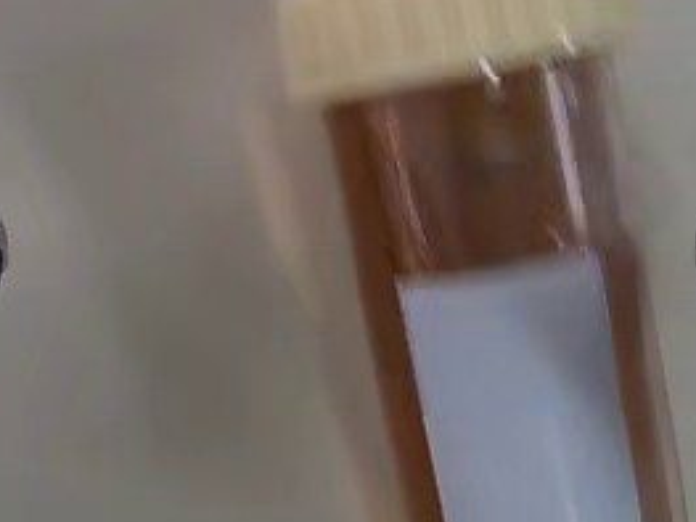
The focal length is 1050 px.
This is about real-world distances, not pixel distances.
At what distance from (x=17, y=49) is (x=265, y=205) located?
3.4cm

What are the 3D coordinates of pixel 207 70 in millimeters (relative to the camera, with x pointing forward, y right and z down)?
(120, -16, -22)

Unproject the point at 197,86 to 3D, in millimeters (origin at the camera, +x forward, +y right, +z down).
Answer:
(120, -18, -20)

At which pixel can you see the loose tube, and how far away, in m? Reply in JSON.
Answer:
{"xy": [525, 446], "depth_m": 0.100}

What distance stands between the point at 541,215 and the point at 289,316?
0.038 meters

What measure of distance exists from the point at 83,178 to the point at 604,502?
0.214ft

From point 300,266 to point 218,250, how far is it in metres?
0.010

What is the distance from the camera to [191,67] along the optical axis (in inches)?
4.71

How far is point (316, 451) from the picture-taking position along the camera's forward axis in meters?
0.125

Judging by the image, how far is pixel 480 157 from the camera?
97 millimetres

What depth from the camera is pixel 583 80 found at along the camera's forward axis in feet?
0.327

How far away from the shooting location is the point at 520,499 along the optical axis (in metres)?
0.100

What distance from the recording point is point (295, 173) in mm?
123

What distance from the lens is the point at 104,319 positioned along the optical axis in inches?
4.66

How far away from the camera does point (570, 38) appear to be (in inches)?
3.75
